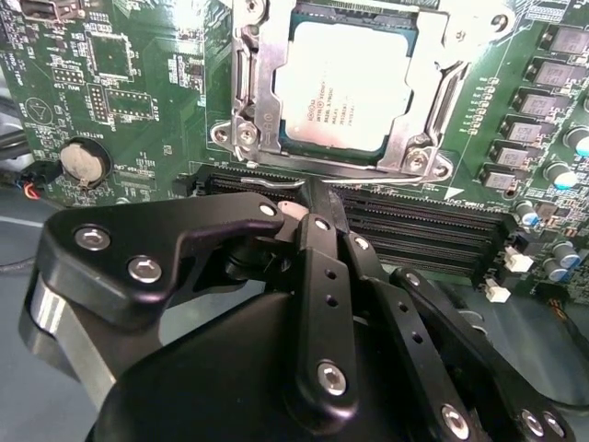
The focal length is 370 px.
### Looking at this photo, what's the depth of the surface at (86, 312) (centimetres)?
6.8 cm

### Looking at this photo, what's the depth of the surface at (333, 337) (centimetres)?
7.4 cm

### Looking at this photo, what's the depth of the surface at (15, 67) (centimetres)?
15.3 cm

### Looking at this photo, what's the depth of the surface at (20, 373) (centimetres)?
13.3 cm

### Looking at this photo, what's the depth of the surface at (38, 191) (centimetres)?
16.8 cm

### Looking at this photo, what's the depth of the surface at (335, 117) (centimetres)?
13.9 cm

